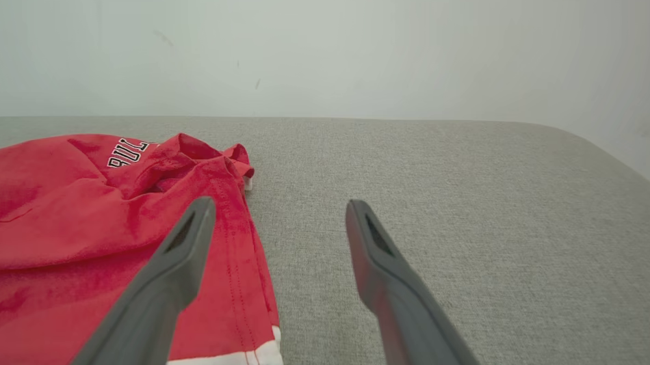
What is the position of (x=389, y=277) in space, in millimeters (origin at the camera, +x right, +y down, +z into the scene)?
(14, 21, 80)

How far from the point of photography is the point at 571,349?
7.49 inches

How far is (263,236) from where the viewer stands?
0.23 m

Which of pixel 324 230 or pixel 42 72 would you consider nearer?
pixel 324 230

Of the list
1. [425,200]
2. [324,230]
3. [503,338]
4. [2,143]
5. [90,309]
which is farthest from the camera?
[2,143]

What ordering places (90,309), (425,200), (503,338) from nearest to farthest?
(90,309)
(503,338)
(425,200)

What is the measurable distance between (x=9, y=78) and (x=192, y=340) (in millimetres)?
719

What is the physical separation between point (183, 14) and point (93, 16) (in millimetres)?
157

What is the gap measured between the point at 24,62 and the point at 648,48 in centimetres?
107.6

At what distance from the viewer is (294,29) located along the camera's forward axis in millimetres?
532

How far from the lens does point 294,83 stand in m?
0.58

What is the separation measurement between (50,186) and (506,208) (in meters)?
0.34

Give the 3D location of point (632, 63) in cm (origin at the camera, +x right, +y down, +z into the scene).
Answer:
(50.3, -19.6, 58.4)

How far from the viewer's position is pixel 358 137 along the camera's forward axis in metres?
0.38

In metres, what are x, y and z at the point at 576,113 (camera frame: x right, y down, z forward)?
(0.438, -0.123, 0.631)

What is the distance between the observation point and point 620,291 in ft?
0.73

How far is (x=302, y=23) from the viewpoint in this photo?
0.53 m

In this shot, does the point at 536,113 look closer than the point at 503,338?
No

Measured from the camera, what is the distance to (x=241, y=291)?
189 mm

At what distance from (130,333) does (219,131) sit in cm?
33.7

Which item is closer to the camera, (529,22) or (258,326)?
(258,326)

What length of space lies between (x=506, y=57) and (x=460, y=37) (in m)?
0.09

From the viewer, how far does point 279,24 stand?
525 mm
